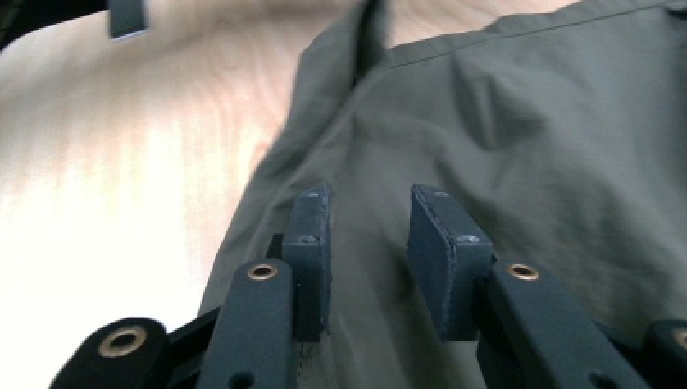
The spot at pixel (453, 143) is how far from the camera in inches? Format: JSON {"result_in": 5}
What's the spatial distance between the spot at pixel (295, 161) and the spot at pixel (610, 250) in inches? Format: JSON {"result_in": 4}
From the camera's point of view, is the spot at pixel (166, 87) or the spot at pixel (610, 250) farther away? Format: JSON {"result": "spot at pixel (166, 87)"}
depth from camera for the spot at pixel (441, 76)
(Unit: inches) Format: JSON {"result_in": 6}
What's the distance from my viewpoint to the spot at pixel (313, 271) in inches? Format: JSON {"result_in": 3}
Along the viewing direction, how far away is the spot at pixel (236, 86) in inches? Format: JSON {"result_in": 6}
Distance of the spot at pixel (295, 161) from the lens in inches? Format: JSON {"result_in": 5}
